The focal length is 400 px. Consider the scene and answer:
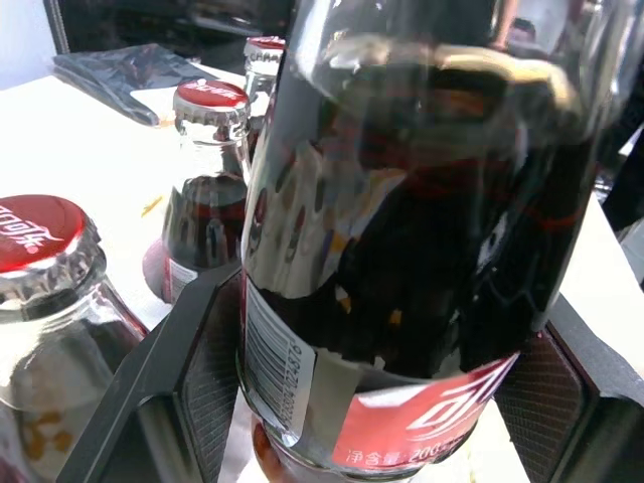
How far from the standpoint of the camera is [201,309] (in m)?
0.072

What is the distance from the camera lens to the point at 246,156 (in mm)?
180

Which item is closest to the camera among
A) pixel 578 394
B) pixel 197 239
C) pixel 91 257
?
pixel 578 394

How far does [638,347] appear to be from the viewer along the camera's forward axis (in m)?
0.348

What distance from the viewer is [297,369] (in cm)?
6.1

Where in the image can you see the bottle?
(403, 253)

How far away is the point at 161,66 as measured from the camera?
639 mm

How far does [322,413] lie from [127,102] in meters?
0.587

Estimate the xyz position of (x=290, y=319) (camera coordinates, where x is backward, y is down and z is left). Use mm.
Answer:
(-59, 11, 5)

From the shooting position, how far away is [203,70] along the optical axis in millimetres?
659

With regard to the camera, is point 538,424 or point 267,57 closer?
point 538,424

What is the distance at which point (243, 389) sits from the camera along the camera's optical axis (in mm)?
78

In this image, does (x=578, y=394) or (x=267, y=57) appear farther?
(x=267, y=57)

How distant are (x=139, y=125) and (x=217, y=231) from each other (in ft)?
1.400

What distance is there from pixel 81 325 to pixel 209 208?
7.9 centimetres

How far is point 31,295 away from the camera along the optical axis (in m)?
0.092

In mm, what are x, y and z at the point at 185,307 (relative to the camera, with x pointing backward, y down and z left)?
(-73, 12, 25)

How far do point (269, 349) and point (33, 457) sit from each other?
0.105m
